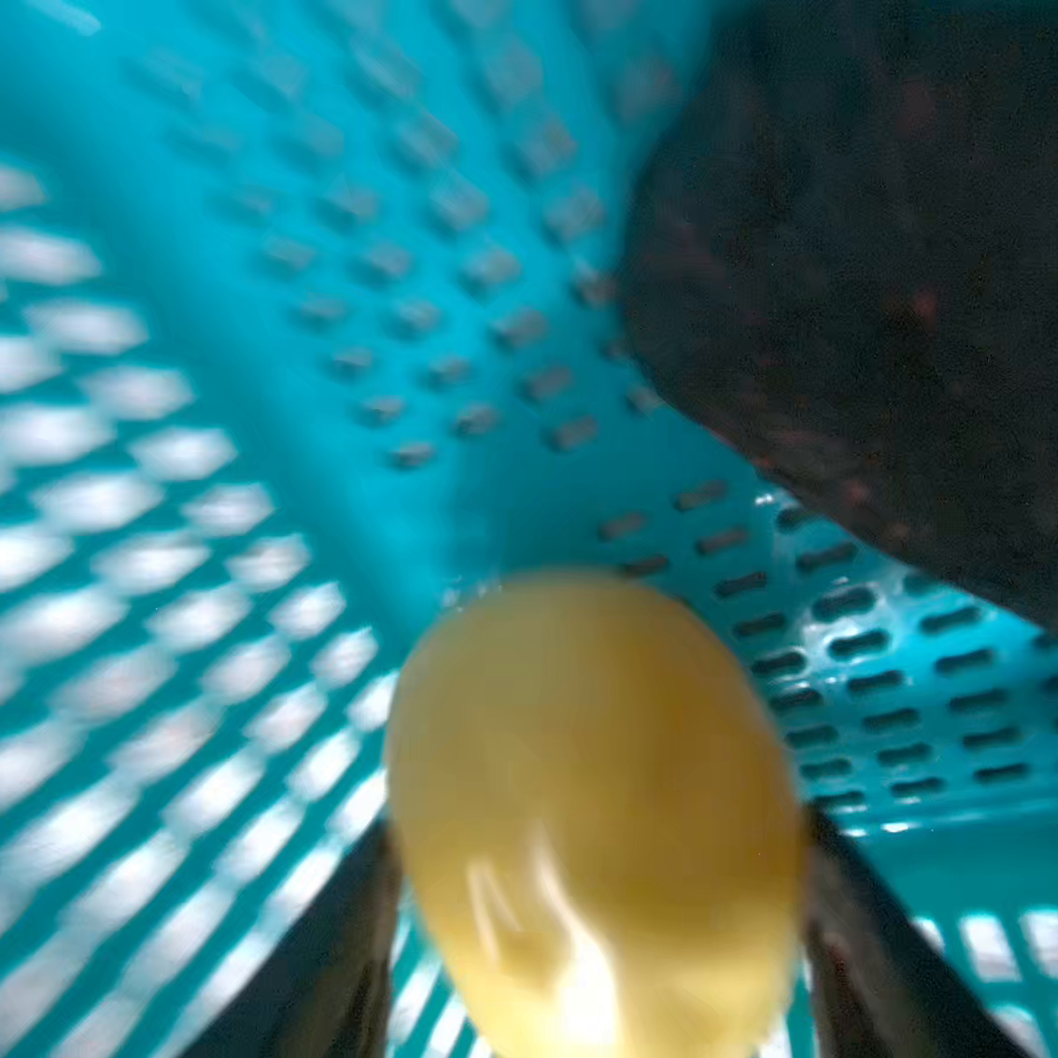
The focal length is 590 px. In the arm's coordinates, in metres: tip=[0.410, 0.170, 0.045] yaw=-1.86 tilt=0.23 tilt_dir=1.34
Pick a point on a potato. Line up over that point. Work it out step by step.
Potato: pixel (597, 733)
Spot straight below the gripper: (589, 850)
Gap right in the picture ≈ 0.003 m
Gap up in the picture ≈ 0.029 m
Picture right, in the arm's axes = (cos(yaw), sin(yaw)) = (cos(-1.86), sin(-1.86)) = (-0.285, -0.958)
Picture up, in the arm's axes = (-sin(yaw), cos(yaw)) = (0.958, -0.285)
Move = gap right * picture right + gap up * picture up = 0.003 * (-0.285, -0.958) + 0.029 * (0.958, -0.285) = (0.027, -0.011) m
New position = tip + move = (0.410, 0.170) + (0.027, -0.011) = (0.437, 0.159) m
Length of the move = sqrt(0.027^2 + (-0.011)^2) = 0.029 m
Lined up to begin with (within 0.02 m)? 0.029 >= 0.02, so no
